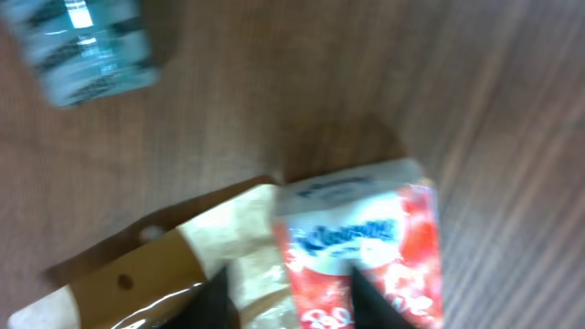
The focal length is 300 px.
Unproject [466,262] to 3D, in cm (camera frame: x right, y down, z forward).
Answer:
(7.6, 4.3, 12.6)

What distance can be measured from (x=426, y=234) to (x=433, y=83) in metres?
0.051

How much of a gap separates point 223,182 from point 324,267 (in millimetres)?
56

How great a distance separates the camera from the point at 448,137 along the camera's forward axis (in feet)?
0.354

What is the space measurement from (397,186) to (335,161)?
0.096ft

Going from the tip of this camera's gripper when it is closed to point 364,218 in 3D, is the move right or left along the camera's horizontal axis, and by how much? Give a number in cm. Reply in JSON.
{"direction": "right", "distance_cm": 2.3}

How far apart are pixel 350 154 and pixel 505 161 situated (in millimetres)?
57

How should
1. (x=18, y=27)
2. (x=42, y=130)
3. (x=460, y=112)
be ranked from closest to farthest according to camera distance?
(x=18, y=27), (x=460, y=112), (x=42, y=130)

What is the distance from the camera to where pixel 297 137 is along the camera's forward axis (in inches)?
4.50

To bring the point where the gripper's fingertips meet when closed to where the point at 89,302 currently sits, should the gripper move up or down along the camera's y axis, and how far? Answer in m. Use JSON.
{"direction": "down", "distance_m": 0.030}

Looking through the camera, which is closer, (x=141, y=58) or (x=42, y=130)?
(x=141, y=58)

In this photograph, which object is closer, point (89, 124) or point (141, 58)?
point (141, 58)

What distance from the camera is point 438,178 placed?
0.114m

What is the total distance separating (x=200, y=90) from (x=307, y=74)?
1.60 inches

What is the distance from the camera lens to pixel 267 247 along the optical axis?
13.2 centimetres

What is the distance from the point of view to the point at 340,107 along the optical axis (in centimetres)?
10.8

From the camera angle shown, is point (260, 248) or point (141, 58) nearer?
point (141, 58)

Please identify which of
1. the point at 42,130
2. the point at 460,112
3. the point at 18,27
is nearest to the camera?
the point at 18,27

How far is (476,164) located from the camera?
0.110 m

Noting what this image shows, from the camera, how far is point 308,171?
11.9cm

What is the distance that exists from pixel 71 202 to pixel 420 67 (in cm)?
16.0

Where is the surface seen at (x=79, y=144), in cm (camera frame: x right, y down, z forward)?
(-9.0, -0.8, 12.6)

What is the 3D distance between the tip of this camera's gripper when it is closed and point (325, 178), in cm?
3.8

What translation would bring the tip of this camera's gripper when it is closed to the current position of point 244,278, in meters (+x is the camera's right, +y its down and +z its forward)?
(-0.020, 0.017, 0.040)

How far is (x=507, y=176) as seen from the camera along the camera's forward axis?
111 mm

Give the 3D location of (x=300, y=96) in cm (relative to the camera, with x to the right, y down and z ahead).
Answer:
(0.4, -2.5, 10.8)

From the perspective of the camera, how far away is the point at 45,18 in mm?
74
